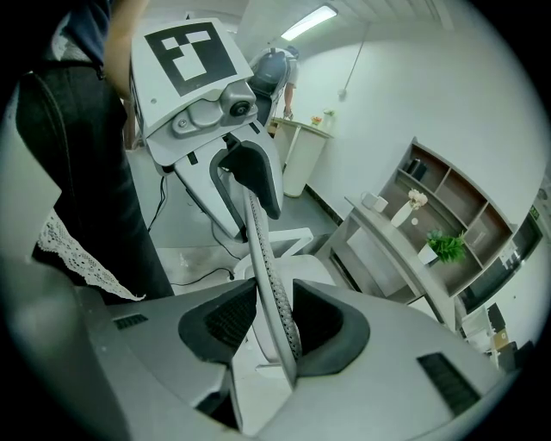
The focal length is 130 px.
Q1. Does the surface at (331, 266) sit beyond the 2000 millimetres mark from the camera?
[a] No
[b] Yes
A1. [a] No

Q2. Quick sanity check: the surface at (336, 111) more than 2000 millimetres out from the camera?
[a] Yes
[b] No
A2. [b] No

Q3. Depth-wise, which is further back, the surface at (307, 133) or the surface at (349, 296)?
[a] the surface at (307, 133)
[b] the surface at (349, 296)
A3. [a] the surface at (307, 133)

